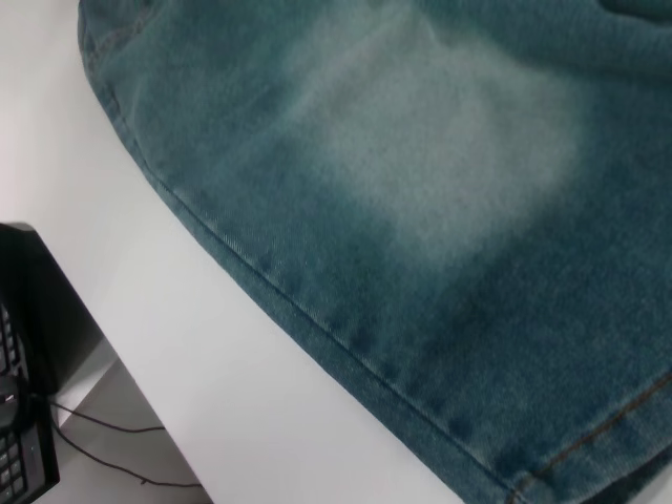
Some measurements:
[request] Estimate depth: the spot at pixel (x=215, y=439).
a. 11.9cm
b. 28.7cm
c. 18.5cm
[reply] b. 28.7cm
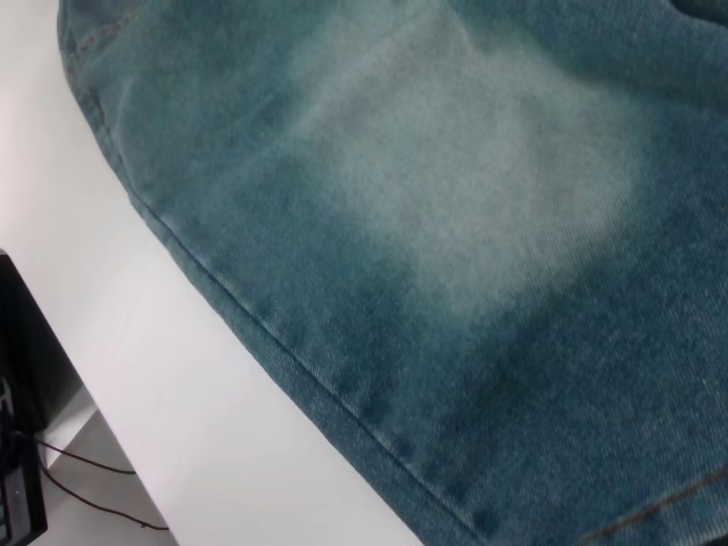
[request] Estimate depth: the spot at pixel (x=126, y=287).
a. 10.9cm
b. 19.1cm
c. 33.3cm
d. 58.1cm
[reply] c. 33.3cm
